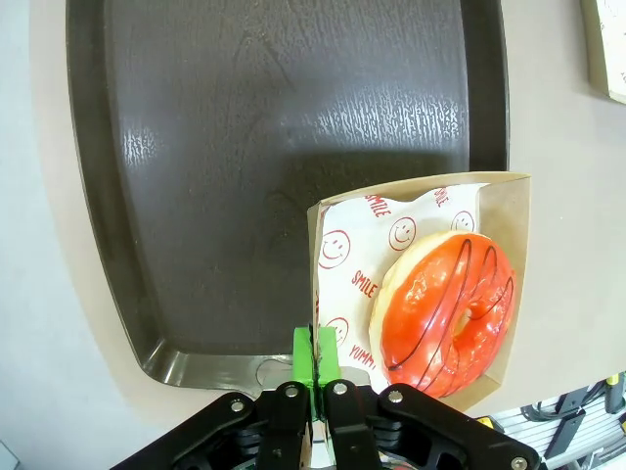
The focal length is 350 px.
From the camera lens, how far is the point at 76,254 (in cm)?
26.2

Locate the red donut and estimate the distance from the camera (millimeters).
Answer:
[445, 307], 153 millimeters

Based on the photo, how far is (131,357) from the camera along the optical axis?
30.0cm

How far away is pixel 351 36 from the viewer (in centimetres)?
19.8

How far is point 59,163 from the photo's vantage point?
23.3 centimetres

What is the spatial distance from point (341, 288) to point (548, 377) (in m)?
0.315

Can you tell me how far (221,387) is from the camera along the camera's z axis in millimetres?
273

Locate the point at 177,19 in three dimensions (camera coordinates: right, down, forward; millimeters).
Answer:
(-91, -148, 193)

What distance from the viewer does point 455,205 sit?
0.166 meters

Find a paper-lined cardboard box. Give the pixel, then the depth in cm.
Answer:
(499,195), 17.0 cm

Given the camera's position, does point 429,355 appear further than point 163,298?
No

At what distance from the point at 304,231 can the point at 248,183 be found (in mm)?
51

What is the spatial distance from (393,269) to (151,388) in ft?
0.954

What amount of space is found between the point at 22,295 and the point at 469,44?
46.0 cm

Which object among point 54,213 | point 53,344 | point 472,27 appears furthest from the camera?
point 53,344

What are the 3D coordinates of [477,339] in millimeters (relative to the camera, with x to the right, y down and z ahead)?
(87, 52, 168)

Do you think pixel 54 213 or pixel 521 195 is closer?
pixel 521 195

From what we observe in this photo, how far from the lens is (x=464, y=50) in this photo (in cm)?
19.6

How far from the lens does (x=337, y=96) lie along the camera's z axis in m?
0.212
